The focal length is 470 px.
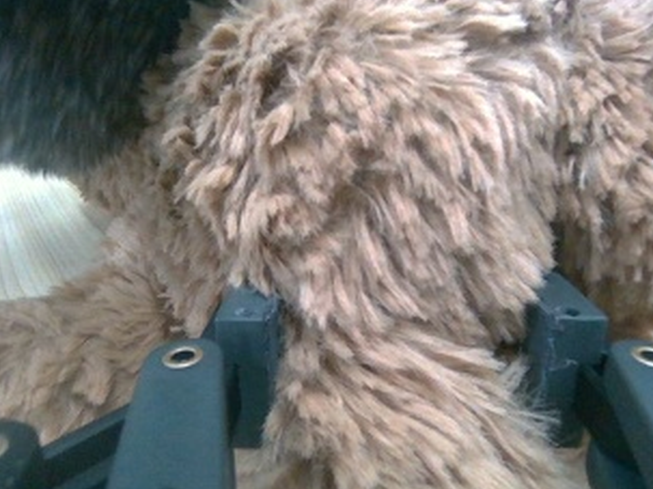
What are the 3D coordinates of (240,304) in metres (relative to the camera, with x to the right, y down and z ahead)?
(-0.014, 0.010, 0.078)

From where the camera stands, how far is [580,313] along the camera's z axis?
72mm

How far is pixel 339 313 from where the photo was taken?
78mm

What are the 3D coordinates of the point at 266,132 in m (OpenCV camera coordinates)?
(-0.010, -0.018, 0.078)

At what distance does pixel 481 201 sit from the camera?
7.6 cm

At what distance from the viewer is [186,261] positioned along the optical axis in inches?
3.78

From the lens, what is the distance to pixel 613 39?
7.5 centimetres

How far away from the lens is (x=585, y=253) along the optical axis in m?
0.083

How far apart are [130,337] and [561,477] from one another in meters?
0.095

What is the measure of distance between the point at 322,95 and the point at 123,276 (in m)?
0.075

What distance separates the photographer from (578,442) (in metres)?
0.076

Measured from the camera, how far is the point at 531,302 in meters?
0.077

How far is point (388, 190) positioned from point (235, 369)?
1.48 inches

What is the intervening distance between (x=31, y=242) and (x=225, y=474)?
0.231 metres

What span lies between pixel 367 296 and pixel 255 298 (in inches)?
0.74

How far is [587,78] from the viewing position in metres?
0.076

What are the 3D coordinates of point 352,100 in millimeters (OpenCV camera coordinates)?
(4, -23, 74)
